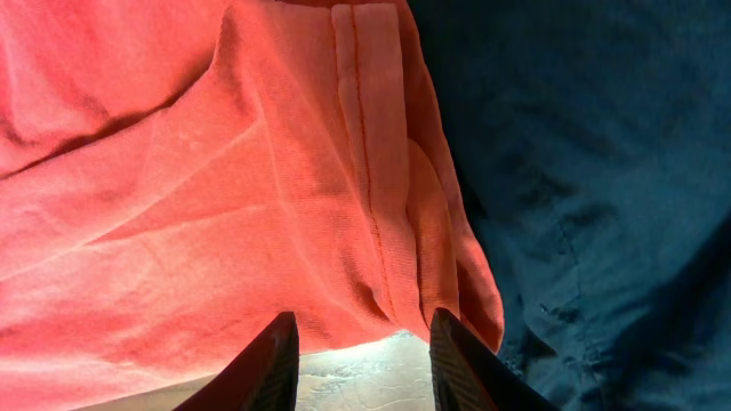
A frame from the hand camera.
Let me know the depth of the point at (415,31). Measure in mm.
110 mm
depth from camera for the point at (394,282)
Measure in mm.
121 mm
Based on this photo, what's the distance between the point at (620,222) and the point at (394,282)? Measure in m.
0.078 m
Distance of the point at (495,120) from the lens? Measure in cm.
11.5 cm
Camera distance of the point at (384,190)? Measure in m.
0.114 m
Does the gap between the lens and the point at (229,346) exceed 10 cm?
yes
